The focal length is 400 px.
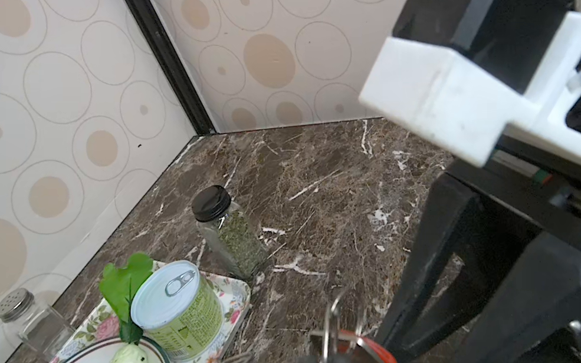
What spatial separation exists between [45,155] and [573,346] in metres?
0.69

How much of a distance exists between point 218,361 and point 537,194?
36.3 cm

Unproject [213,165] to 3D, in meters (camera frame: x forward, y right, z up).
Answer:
(0.718, -0.134, 0.028)

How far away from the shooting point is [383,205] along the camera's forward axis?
0.49 meters

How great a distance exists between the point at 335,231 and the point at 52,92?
48.4 centimetres

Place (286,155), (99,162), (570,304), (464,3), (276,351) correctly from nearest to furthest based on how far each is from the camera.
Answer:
(464,3) < (570,304) < (276,351) < (286,155) < (99,162)

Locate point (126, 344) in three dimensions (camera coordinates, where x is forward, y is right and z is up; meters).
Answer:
(0.420, -0.160, -0.150)

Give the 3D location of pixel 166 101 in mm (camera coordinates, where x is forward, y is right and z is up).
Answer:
(823, -249, 155)

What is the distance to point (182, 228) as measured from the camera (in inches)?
24.22

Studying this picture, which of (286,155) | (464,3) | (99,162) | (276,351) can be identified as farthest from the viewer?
(99,162)

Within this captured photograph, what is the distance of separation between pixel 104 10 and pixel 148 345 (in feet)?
1.79

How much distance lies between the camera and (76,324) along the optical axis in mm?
544

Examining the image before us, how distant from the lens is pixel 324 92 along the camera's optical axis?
0.74m

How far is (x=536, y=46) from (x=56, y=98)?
69.7 cm

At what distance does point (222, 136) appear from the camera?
78.9 centimetres

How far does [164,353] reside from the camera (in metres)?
0.42

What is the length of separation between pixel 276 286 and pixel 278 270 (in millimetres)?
23

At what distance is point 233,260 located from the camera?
0.47m

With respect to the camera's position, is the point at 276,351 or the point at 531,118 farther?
the point at 276,351

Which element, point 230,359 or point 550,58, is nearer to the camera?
point 550,58

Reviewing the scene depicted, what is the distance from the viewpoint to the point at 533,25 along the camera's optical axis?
8.9cm

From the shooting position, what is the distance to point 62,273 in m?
0.64

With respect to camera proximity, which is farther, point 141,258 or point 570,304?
point 141,258
